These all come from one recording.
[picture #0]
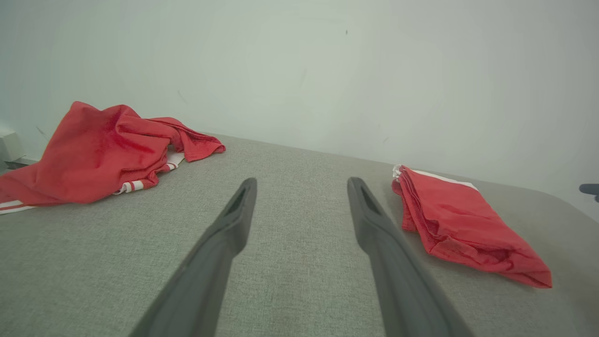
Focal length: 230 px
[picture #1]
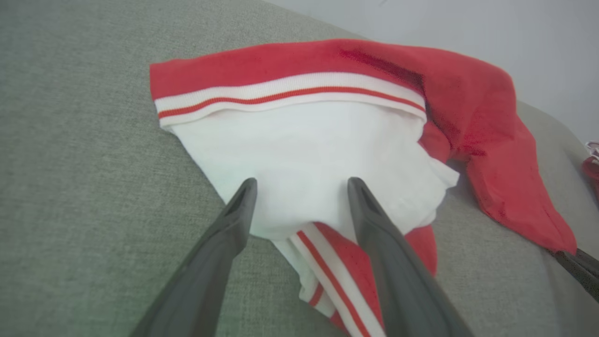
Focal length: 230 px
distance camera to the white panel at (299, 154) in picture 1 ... 5 in.
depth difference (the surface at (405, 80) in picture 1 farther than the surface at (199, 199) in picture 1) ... 1 in.
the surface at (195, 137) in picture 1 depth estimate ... 5 in.
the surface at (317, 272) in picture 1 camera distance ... 4 in.
